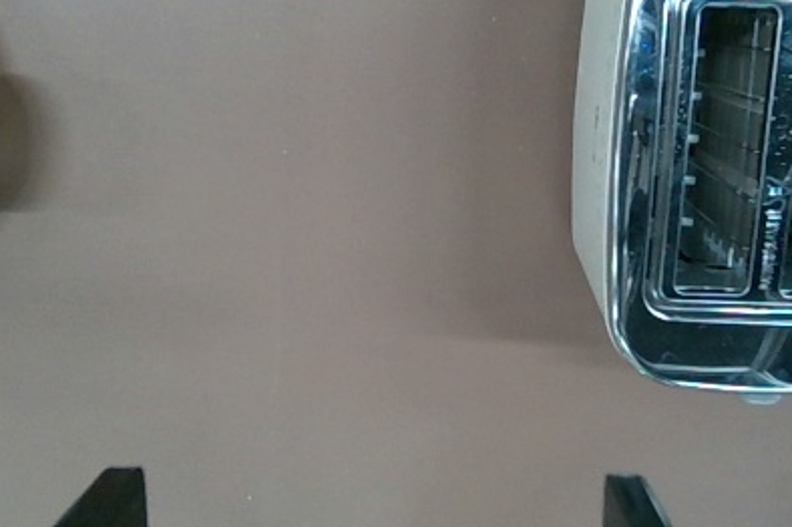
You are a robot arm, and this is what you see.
gripper-frame in-plane end effector move to the toaster - Right 0.180 m, up 0.046 m
end effector to the toaster axial - 0.215 m
